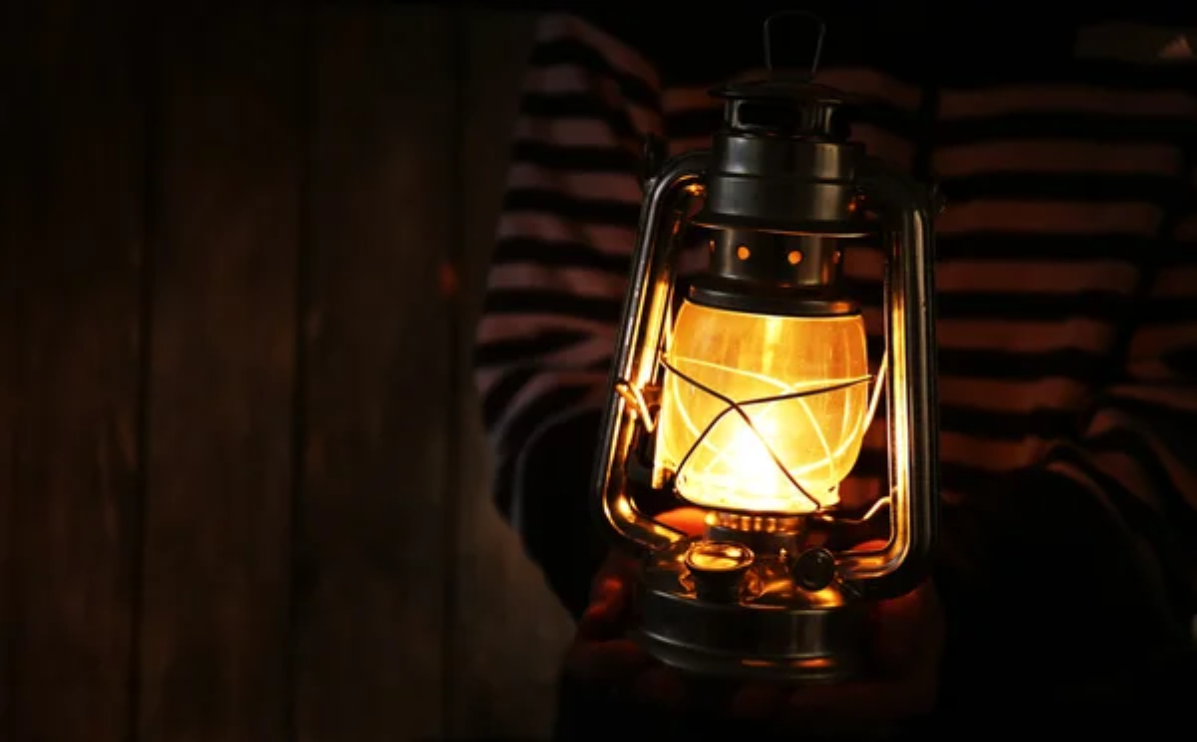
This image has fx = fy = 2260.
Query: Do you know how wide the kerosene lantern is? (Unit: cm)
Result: 12.1
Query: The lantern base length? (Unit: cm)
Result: 8.7
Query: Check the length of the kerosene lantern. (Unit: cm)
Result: 23.9
